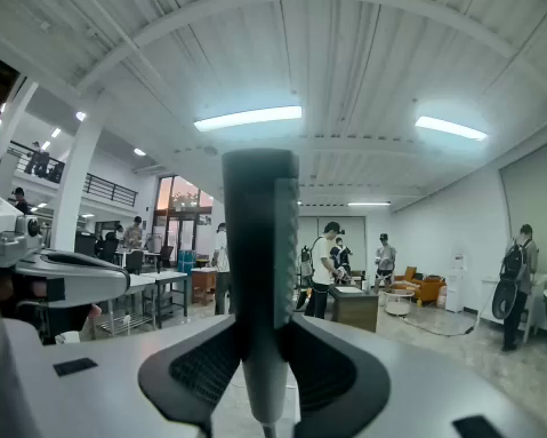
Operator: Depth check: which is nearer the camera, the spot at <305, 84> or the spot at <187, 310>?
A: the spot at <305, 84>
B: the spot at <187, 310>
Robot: A
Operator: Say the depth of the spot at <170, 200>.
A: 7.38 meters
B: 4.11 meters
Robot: A
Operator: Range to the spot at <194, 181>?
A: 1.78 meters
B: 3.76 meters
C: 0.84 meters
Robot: B
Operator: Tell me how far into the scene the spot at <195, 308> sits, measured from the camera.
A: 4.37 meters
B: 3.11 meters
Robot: B
